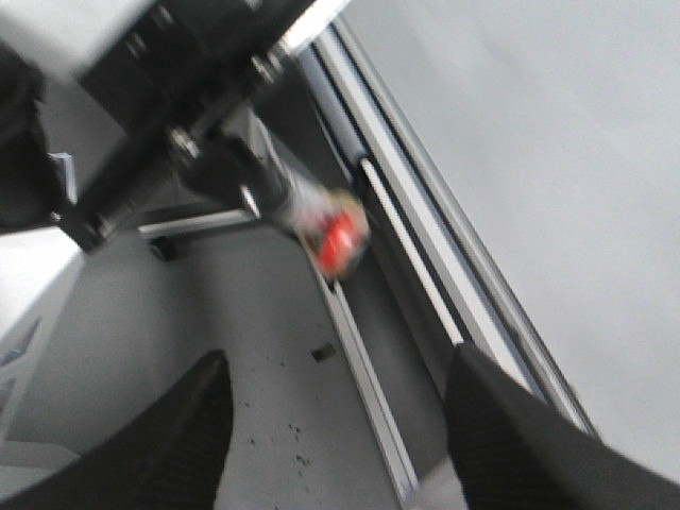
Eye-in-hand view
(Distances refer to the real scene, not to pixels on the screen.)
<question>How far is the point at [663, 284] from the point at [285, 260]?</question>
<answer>114 cm</answer>
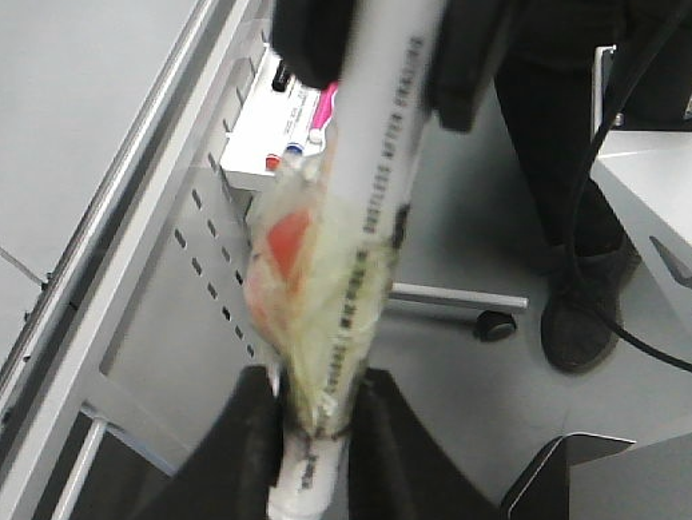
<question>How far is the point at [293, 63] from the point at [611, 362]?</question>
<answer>118 cm</answer>
